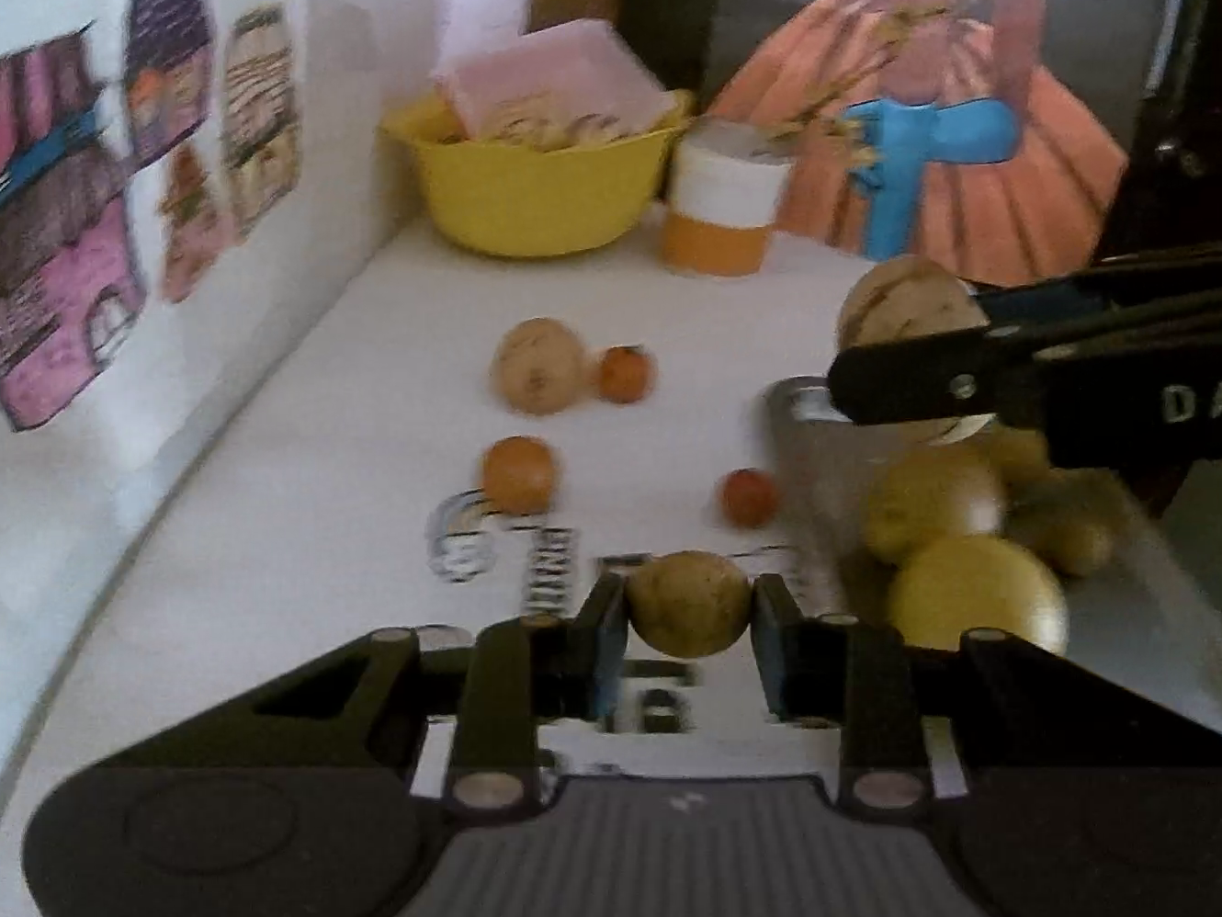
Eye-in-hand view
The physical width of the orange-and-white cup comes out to 7.6 centimetres.
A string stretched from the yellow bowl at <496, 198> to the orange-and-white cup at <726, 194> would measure 15.1 centimetres.
